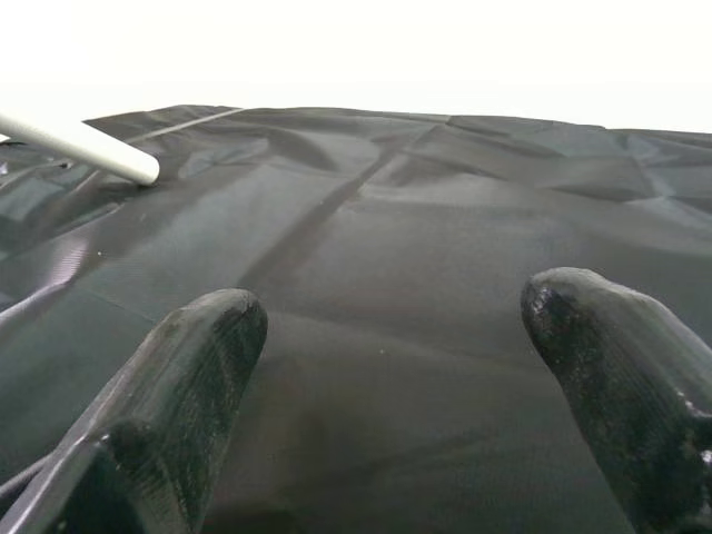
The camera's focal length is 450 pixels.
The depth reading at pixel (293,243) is 197mm.
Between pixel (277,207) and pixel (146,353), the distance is 165mm.
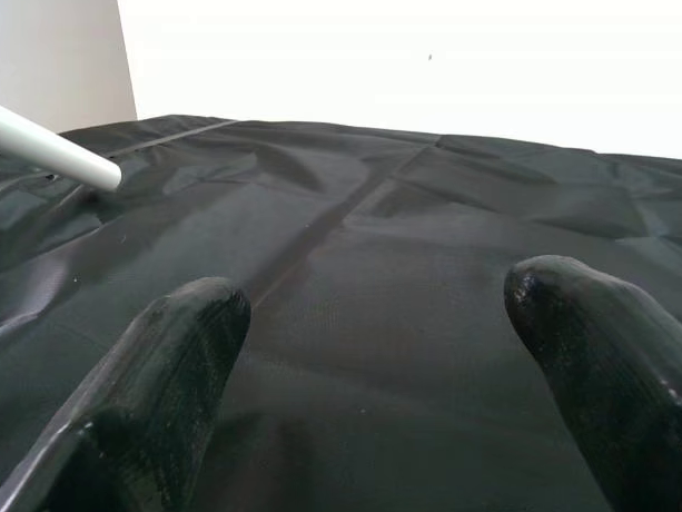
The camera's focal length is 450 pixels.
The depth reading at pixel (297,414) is 123mm.
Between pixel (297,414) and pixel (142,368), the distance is 67mm.
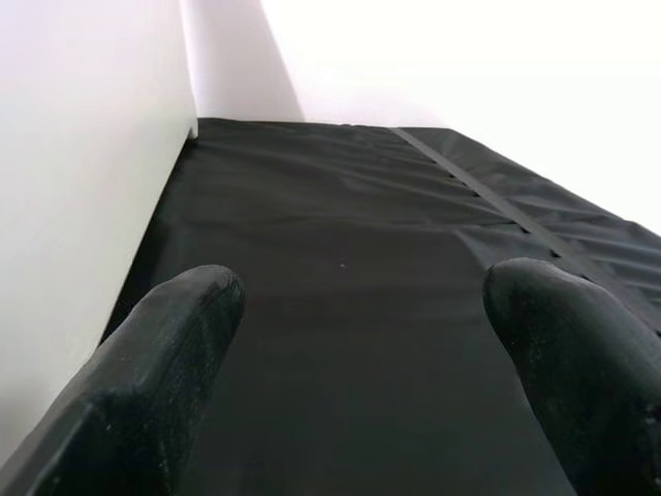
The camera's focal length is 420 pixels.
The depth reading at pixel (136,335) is 65mm.
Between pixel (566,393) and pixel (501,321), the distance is 24mm.
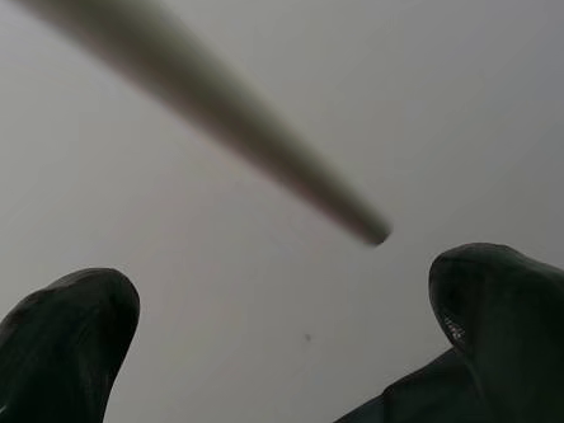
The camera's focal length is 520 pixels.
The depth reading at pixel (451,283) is 99mm.
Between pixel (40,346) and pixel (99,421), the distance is 22mm.
